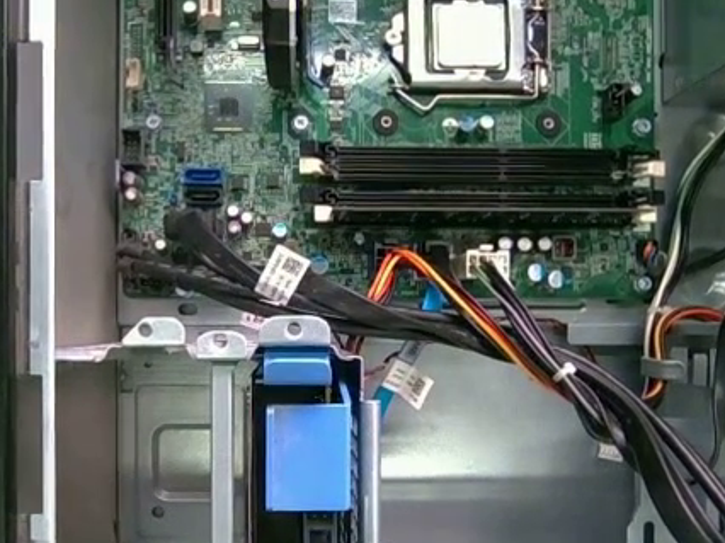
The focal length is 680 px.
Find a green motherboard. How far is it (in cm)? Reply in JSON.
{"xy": [203, 108], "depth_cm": 30.4}
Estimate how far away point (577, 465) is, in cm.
32.6
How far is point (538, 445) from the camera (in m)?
0.326
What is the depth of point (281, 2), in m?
0.236
